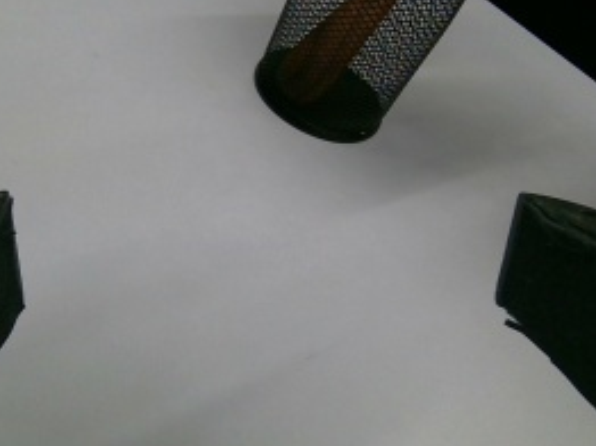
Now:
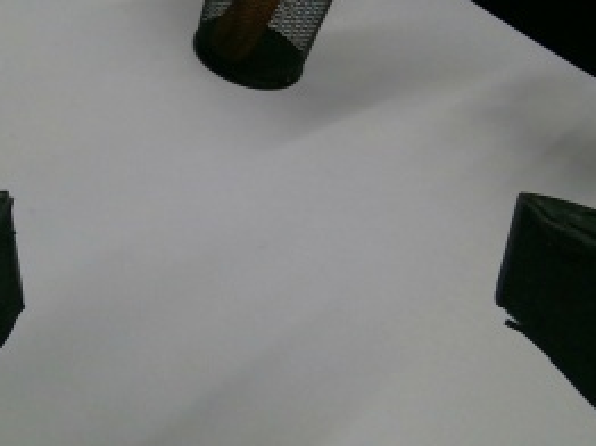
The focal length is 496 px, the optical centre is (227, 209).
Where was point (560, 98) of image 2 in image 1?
out of view
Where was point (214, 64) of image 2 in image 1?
[277, 104]
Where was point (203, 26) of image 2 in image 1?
[269, 56]
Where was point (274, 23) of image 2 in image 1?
[357, 65]
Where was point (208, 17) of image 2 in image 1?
[276, 46]
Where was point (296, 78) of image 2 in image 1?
[372, 133]
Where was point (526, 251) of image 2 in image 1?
on the gripper
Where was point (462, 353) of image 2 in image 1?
out of view
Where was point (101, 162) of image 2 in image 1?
[117, 211]
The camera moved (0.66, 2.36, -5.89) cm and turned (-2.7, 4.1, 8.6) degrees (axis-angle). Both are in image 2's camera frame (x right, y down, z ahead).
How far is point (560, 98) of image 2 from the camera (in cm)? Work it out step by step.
In image 1: out of view, so can't triangulate
Estimated depth ≈ 45.3 cm
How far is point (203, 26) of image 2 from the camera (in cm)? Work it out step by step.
In image 1: (269, 56)
Lens distortion: small
With the camera's turn undone = (269, 56) rotated by (2.7, -4.1, -8.6) degrees = (209, 28)
Parallax in x = 209 − 203 = 6 px, too small to triangulate
Estimated depth ≈ 34.0 cm
